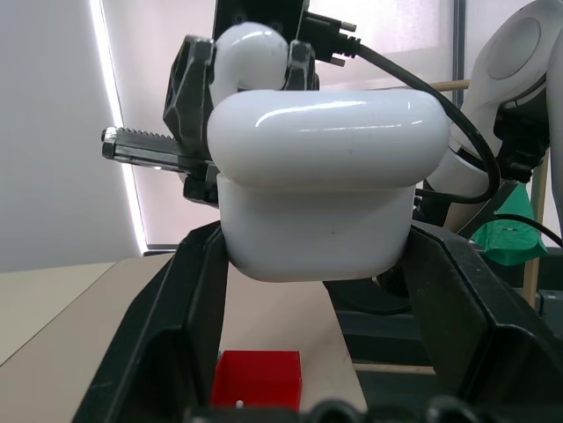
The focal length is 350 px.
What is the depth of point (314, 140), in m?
0.07
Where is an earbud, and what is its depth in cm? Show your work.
Pixel: (251, 55)
Edges: (213, 69), (288, 48)
Size in pixels = √((288 - 213)² + (69 - 48)²) = 78 px
Physical size ≈ 2.1 cm
Depth = focal length × physical size / size in pixels = 350 × 2.1 / 78 = 9.4 cm
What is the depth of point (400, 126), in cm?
6.6
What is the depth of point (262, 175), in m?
0.07
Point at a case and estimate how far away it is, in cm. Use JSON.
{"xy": [320, 185], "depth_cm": 7.3}
